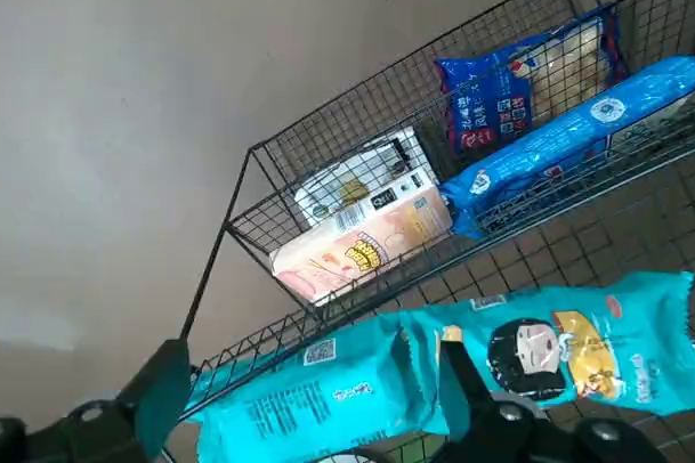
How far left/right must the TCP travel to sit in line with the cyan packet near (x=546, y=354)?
To line the gripper up with the cyan packet near (x=546, y=354), it needs to move 88 mm right.

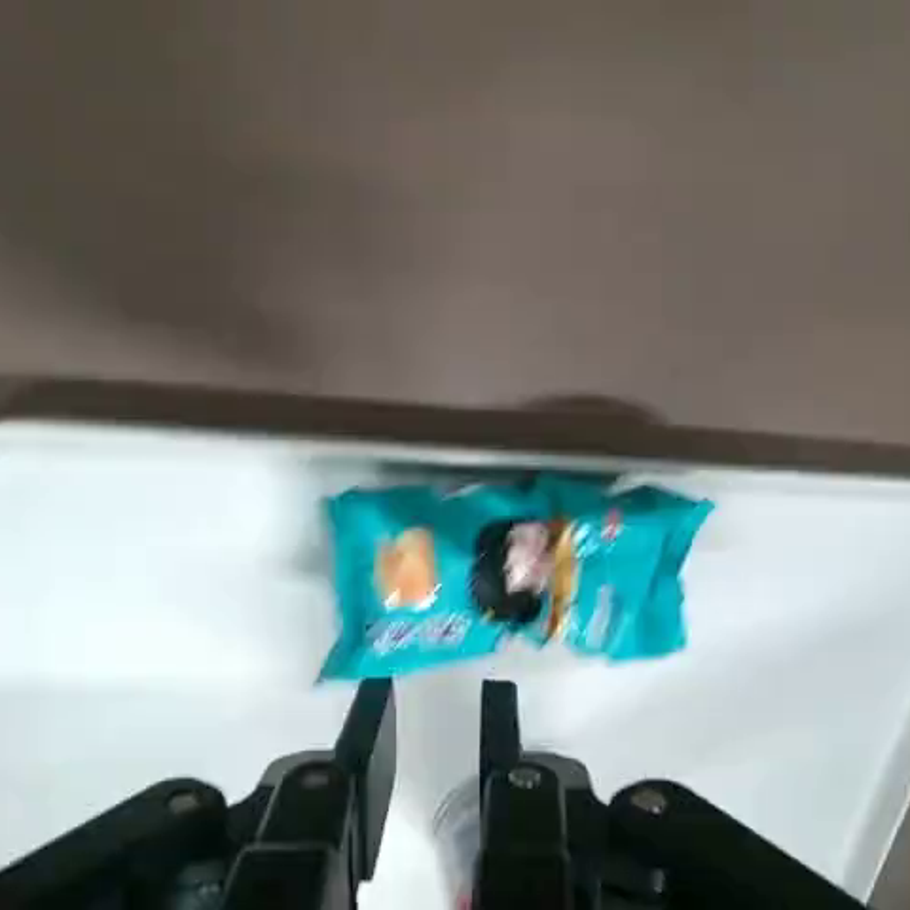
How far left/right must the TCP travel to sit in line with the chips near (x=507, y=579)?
To line the gripper up with the chips near (x=507, y=579), it needs to move 15 mm right.

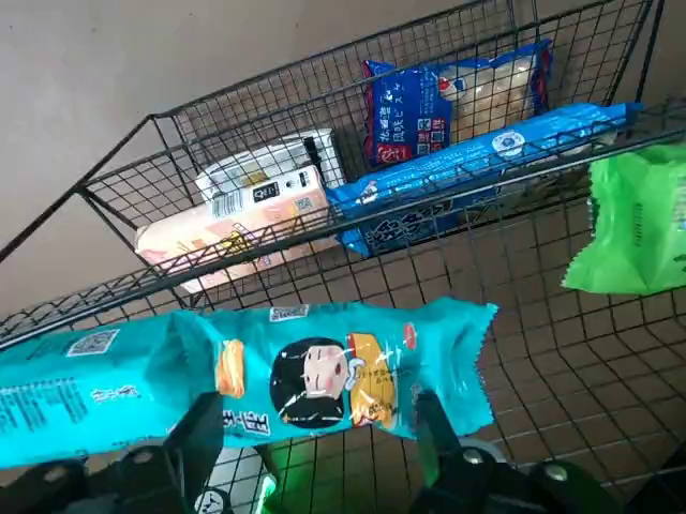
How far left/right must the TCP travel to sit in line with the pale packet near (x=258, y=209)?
To line the gripper up with the pale packet near (x=258, y=209), it needs to move 58 mm left.

